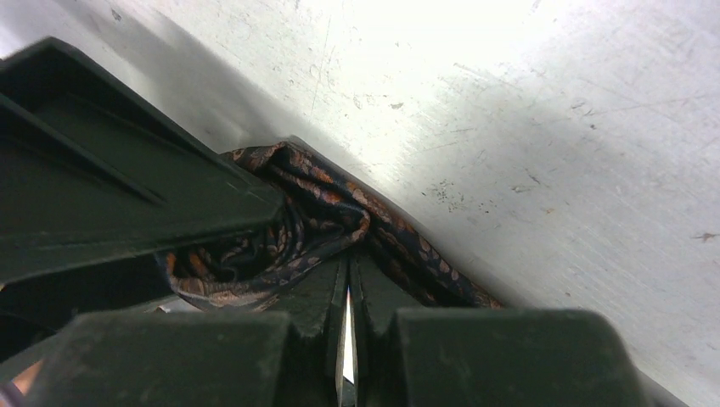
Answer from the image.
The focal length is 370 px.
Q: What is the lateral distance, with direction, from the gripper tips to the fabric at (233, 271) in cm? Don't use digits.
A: left four centimetres
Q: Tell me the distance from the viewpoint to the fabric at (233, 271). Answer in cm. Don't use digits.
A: fourteen centimetres
